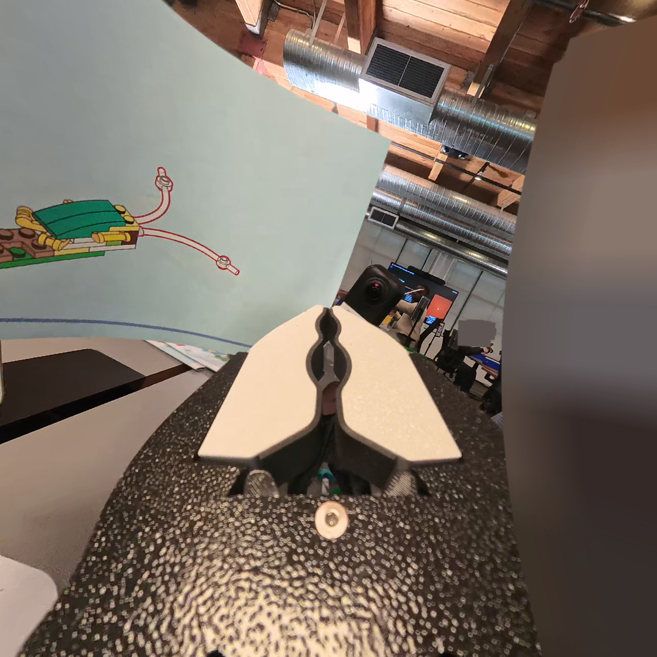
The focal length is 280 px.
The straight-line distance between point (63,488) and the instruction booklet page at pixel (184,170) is 0.265 meters.
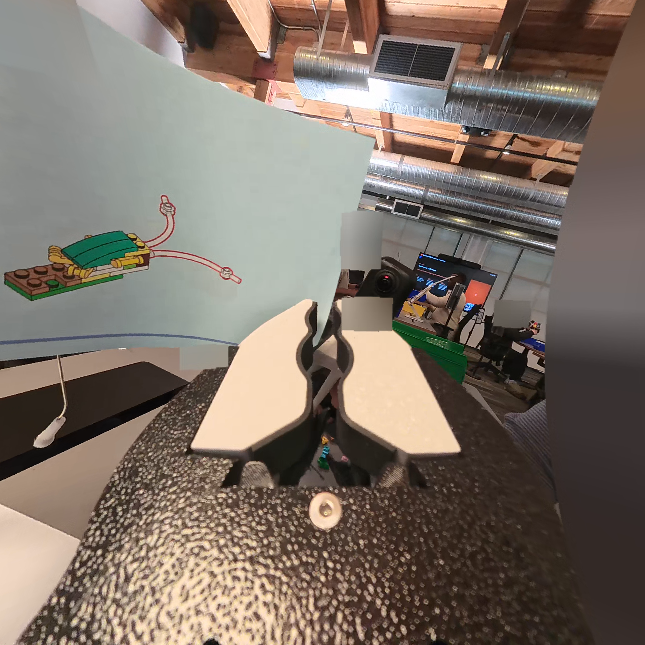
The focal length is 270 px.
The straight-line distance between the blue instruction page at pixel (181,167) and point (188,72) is 0.037 meters.
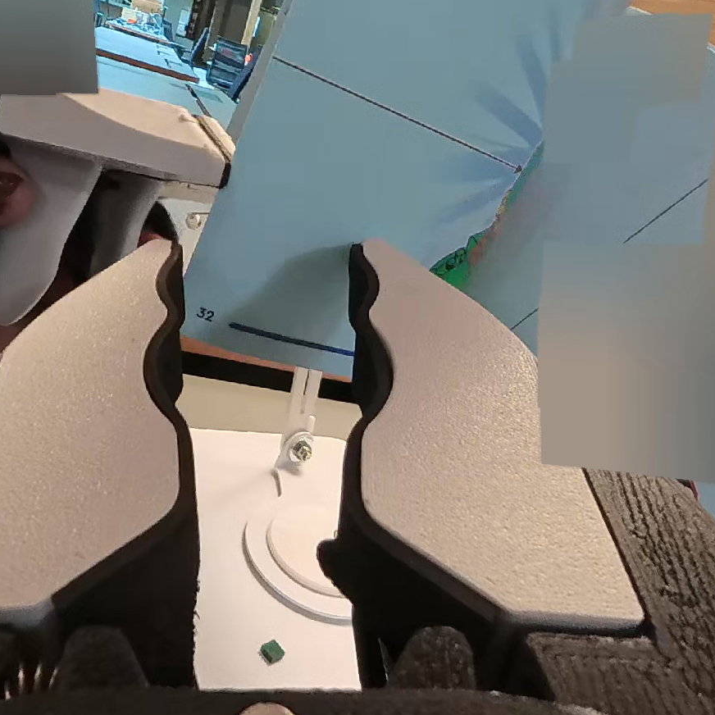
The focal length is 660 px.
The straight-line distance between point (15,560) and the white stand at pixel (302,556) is 0.302 meters.
